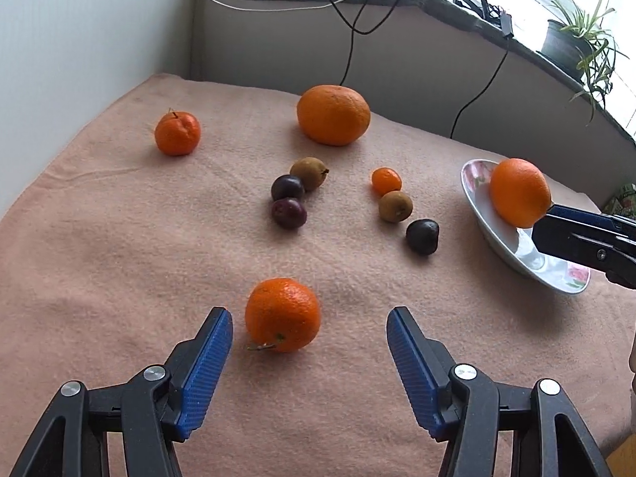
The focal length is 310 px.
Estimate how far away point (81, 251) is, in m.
0.15
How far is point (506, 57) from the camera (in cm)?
40.2
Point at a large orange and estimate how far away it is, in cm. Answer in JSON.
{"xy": [333, 114], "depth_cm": 26.7}
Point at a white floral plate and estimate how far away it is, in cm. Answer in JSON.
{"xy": [557, 269], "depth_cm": 22.9}
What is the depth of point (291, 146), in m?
0.28
